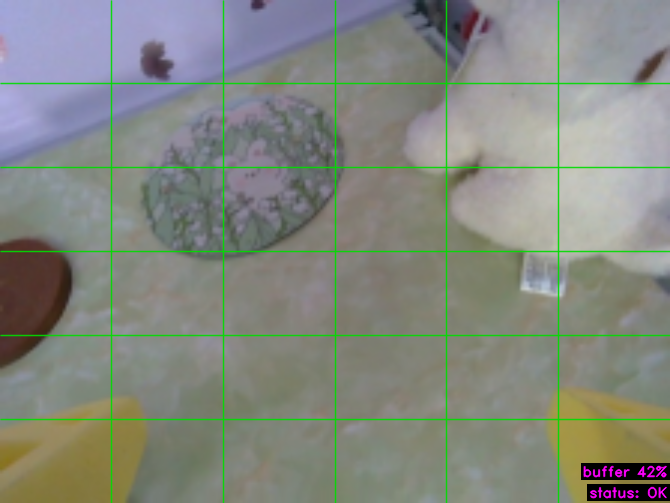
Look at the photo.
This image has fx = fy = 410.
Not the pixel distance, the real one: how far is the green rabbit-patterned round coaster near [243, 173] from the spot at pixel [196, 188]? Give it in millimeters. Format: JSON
{"answer_mm": 43}
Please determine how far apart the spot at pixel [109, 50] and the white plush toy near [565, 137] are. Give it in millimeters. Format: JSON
{"answer_mm": 417}
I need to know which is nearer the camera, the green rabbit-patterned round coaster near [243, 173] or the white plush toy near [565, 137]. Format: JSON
{"answer": "white plush toy"}
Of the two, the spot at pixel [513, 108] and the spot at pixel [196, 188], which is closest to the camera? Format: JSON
{"answer": "spot at pixel [513, 108]"}
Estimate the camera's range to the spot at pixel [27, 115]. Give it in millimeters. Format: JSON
{"answer_mm": 415}
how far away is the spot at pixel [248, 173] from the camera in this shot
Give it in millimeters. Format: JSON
{"answer_mm": 351}
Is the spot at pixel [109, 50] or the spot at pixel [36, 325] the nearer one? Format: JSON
{"answer": "spot at pixel [36, 325]"}
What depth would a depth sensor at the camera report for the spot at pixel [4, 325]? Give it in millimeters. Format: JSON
{"answer_mm": 302}
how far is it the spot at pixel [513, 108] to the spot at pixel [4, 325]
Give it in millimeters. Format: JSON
{"answer_mm": 376}
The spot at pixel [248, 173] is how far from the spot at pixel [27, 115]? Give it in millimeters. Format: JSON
{"answer_mm": 261}
